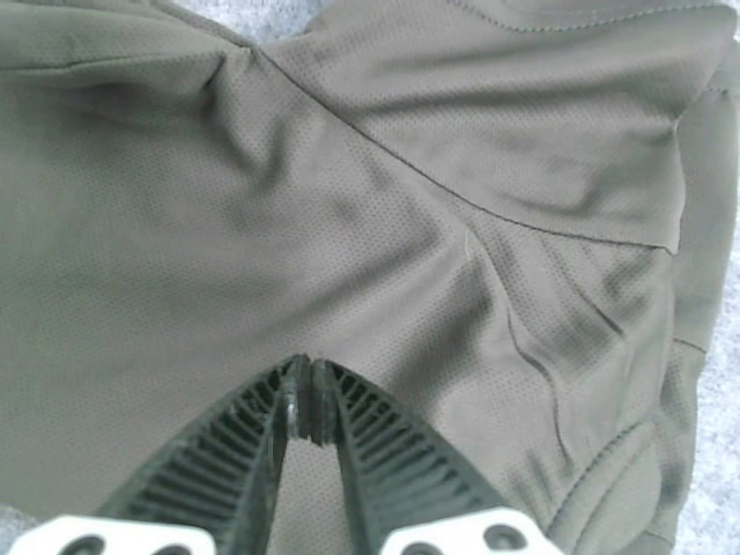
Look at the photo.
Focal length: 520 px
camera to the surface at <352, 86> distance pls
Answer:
154 mm
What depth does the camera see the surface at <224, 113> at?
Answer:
152 mm
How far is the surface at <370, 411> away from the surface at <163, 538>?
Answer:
44 mm
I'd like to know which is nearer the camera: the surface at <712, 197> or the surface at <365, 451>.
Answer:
the surface at <365, 451>
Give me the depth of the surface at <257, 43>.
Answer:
168 mm
